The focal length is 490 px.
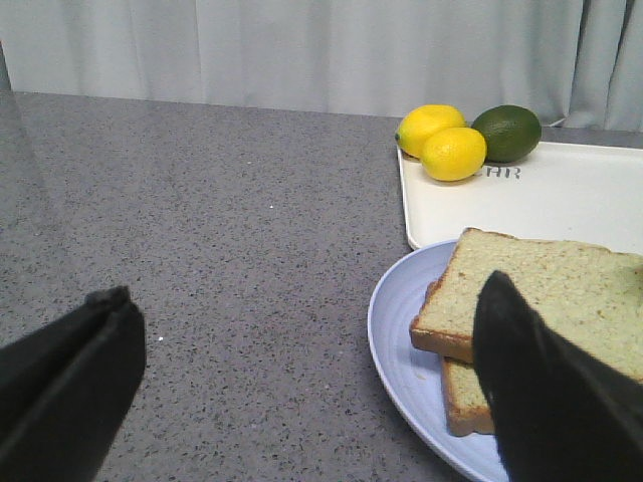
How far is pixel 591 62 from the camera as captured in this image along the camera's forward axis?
66.4 cm

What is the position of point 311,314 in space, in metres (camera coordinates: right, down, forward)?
(-0.008, 0.072, 0.369)

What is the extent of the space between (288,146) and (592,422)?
0.574 metres

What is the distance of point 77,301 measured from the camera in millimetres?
372

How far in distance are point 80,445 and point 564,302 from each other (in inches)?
11.45

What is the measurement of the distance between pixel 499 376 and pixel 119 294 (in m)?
0.072

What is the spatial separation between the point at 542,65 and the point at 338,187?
0.357 metres

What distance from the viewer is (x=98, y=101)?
73.0cm

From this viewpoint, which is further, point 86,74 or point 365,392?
point 86,74

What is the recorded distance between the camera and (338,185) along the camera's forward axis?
21.42 inches

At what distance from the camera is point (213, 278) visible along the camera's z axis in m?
0.401

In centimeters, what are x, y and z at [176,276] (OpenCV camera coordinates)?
(-11.9, 4.7, 40.1)

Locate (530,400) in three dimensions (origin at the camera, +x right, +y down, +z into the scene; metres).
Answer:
(0.035, 0.031, 0.084)

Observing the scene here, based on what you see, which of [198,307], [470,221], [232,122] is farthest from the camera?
[232,122]

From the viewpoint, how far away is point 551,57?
666 mm

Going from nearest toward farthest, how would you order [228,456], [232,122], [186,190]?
1. [228,456]
2. [186,190]
3. [232,122]

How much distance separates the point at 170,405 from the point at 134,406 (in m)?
0.021

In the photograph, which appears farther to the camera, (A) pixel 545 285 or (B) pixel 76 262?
(B) pixel 76 262

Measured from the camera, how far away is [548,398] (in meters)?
0.080

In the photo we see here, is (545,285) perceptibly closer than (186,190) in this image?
Yes

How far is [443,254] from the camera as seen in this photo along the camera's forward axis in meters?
0.396

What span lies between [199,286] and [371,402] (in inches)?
6.49

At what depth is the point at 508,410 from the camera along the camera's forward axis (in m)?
0.090
